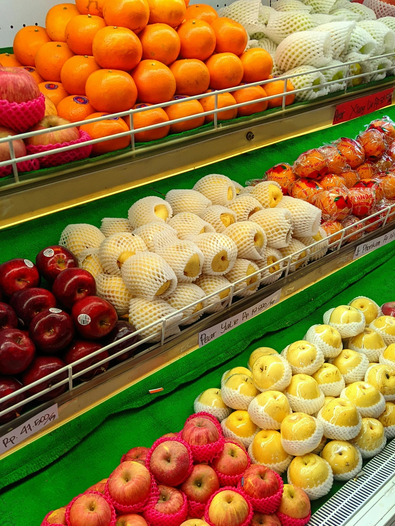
- Between the pear wrapped in white net at (304, 50) and the pink foam net wrap at (62, 154), what's the distance, in cm? Round it.
- roughly 58 centimetres
- Give the true size of the pink foam net wrap at (62, 154) along its longest axis. Measure in cm. Round it.
- roughly 9 centimetres
- How far are the red apple at (52, 134) and the orange at (111, 90) from each other, in cm? Round it.
- roughly 14 centimetres
- The orange at (111, 90): how wide, in cm? Round it.
- roughly 8 centimetres
- Any idea how wide the pear wrapped in white net at (304, 50) is, in cm? Round it.
- roughly 7 centimetres
